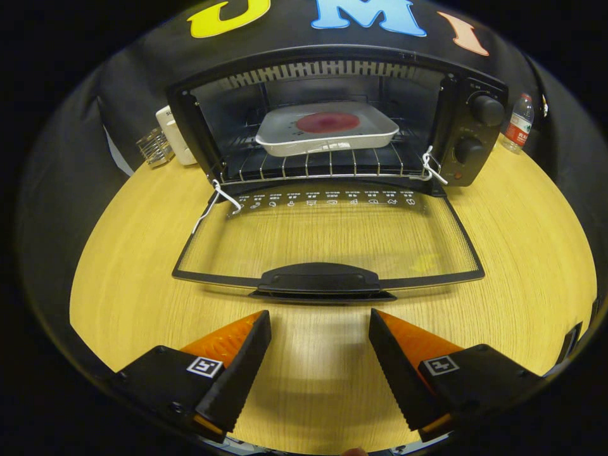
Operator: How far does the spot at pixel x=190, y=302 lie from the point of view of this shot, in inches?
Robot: Roughly 7.2 inches from the viewpoint.
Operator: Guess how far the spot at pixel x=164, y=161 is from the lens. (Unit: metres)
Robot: Looks like 0.394 metres.
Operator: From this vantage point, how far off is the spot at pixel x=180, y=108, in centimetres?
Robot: Around 14.3 centimetres.
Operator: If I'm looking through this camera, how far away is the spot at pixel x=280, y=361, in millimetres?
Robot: About 140 millimetres from the camera.
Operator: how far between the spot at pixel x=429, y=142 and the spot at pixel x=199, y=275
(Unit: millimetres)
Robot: My estimate is 263 millimetres.
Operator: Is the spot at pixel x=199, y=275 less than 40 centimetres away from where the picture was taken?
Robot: yes
